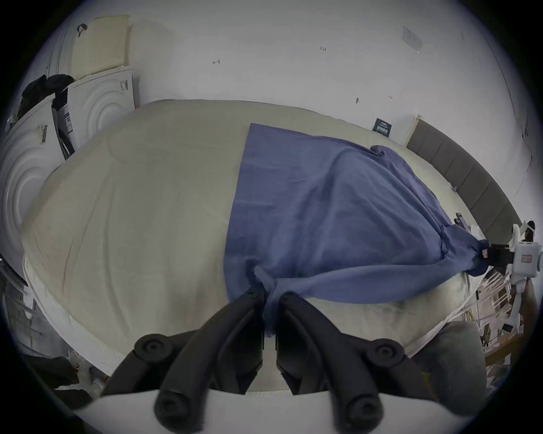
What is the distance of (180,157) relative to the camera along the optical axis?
0.265 m

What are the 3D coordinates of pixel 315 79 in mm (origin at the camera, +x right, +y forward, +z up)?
(281, 758, 896)

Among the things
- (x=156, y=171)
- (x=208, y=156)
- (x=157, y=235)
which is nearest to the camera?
(x=157, y=235)

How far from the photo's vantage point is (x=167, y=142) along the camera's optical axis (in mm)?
302

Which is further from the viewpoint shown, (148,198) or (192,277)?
(148,198)

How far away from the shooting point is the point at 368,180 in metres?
0.299

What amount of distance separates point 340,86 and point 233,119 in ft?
2.869

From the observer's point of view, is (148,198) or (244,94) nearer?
(148,198)

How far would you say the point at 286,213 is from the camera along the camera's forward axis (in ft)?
0.688

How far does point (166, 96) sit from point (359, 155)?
126.3cm

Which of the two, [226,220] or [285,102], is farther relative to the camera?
[285,102]

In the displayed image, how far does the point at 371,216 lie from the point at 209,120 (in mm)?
511

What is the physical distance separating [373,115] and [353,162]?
41.41 inches

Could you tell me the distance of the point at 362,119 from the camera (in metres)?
0.939

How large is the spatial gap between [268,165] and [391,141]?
118.0 cm

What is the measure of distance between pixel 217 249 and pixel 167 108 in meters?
0.833

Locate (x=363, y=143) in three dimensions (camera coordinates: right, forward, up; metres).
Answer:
(0.380, 0.553, 0.307)

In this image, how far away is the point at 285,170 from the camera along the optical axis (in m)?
0.273

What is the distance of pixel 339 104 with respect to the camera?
34.49 inches

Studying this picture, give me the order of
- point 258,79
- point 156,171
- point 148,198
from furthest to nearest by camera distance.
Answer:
point 258,79, point 156,171, point 148,198

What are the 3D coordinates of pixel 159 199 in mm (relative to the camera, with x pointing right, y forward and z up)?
(-162, 193, 26)

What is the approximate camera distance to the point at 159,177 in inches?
8.73

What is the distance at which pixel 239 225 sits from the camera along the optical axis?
0.624 ft
